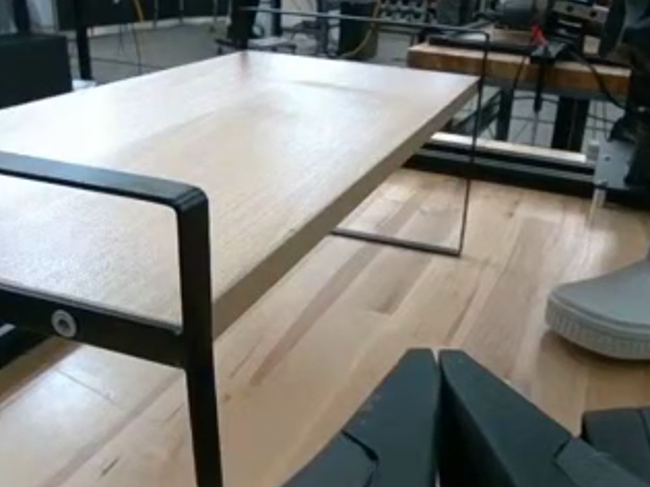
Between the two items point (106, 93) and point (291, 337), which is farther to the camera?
point (291, 337)

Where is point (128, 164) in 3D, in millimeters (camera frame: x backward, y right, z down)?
(-281, -79, -32)

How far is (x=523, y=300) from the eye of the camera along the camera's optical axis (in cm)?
49.8

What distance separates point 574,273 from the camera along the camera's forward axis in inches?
21.39

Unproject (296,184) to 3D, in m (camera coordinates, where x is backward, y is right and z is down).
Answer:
(-0.266, -0.011, -0.023)

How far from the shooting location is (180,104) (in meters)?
0.384

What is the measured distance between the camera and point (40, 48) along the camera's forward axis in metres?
3.461

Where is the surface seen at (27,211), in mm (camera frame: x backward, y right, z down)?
(-234, -99, -11)

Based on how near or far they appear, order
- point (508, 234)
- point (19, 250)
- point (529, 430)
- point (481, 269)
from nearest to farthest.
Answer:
point (529, 430) → point (19, 250) → point (481, 269) → point (508, 234)

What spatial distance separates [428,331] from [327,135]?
17.6cm

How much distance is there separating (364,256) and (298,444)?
0.238 metres

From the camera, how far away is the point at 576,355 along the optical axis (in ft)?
1.406

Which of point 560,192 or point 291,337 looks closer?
point 291,337

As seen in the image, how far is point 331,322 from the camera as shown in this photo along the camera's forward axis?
18.26 inches

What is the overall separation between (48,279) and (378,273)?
1.197 ft

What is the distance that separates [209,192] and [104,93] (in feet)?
0.575

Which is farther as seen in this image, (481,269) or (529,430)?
(481,269)

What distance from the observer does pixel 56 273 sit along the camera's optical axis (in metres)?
0.193

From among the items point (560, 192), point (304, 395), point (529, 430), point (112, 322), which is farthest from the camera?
point (560, 192)

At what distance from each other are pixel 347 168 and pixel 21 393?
234 mm

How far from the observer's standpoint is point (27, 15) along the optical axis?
382.9cm

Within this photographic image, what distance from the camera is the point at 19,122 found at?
330 mm

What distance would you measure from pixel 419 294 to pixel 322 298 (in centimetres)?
7.4
